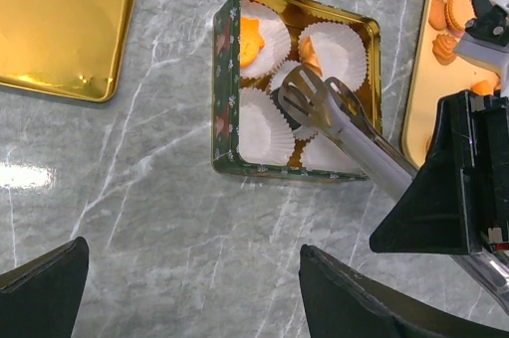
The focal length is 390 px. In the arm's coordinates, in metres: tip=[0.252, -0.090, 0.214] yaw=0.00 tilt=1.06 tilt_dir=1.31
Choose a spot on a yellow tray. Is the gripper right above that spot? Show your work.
Yellow tray: at (37, 28)
Where the gripper would land: (103, 250)
Gap right in the image ≈ -0.065 m
Gap up in the image ≈ 0.184 m
Image right, in the arm's axes = (cos(yaw), sin(yaw)) = (cos(0.00), sin(0.00)) = (1.000, 0.000)
Image up, in the arm's axes = (-sin(yaw), cos(yaw)) = (0.000, 1.000)
Move = gap right * image right + gap up * image up = -0.065 * (1.000, 0.000) + 0.184 * (0.000, 1.000) = (-0.065, 0.184) m
New position = tip + move = (0.252, -0.090) + (-0.065, 0.184) = (0.187, 0.094) m
Distance to move = sqrt((-0.065)^2 + 0.184^2) = 0.195 m
Lined up (within 0.02 m)? 0.195 >= 0.02, so no
